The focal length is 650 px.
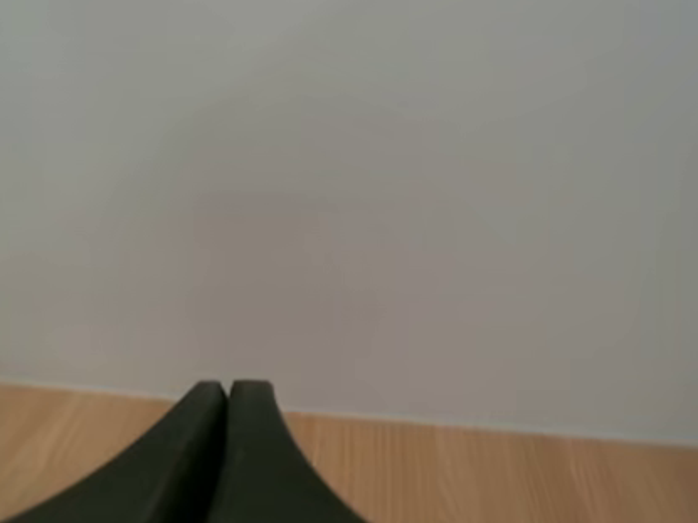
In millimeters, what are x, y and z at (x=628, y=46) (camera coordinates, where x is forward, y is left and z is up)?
(361, -153, 119)

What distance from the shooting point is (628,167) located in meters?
0.386

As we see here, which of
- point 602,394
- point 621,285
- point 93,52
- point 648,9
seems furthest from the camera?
point 602,394

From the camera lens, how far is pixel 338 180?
0.403 meters

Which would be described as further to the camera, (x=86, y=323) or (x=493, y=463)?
(x=86, y=323)

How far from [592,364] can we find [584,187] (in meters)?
0.120

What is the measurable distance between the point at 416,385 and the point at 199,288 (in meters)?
0.162

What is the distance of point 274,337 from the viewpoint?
45.0cm

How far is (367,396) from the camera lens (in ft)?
1.514

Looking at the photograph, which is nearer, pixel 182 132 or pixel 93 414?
pixel 182 132

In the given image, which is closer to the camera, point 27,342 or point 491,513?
point 491,513

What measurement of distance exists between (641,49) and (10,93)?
0.379 meters

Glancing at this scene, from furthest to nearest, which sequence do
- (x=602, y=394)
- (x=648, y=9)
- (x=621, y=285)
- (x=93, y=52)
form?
(x=602, y=394), (x=621, y=285), (x=93, y=52), (x=648, y=9)

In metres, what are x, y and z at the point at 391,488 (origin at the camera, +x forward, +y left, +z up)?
(0.404, -0.025, -0.137)

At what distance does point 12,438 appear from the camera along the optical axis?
426 millimetres

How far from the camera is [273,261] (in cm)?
42.8

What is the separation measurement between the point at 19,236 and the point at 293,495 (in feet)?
1.403

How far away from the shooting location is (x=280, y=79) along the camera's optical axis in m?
0.382

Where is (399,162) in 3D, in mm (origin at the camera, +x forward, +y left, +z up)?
(396, -30, 60)

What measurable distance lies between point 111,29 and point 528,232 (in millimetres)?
282

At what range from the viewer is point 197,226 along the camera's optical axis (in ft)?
1.387

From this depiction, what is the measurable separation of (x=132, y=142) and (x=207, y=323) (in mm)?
134

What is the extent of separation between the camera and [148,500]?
0.226 ft
